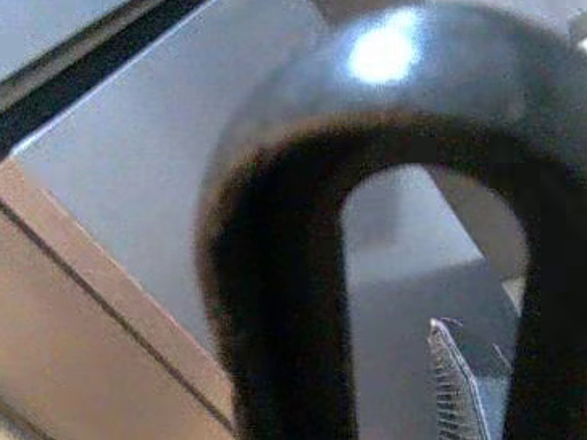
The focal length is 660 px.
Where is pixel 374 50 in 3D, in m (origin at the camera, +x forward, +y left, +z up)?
(0.045, -0.006, 0.012)

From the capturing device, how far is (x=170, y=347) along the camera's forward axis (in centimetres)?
56.2

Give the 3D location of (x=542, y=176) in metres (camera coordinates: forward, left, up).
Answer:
(0.042, -0.016, 0.003)

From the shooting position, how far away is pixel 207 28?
757 millimetres

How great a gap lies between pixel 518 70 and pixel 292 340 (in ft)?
0.086

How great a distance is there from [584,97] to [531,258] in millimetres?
11

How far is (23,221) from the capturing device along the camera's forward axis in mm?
504

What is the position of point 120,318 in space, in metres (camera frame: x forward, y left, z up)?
(0.539, 0.141, -0.081)

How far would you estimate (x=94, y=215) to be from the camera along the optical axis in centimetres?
55.1

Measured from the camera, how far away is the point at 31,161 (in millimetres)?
526

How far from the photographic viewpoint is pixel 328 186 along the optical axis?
4.6 cm

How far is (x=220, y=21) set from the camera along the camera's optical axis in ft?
2.564

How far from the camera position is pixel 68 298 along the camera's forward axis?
517mm

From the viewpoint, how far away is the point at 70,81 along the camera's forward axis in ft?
1.967
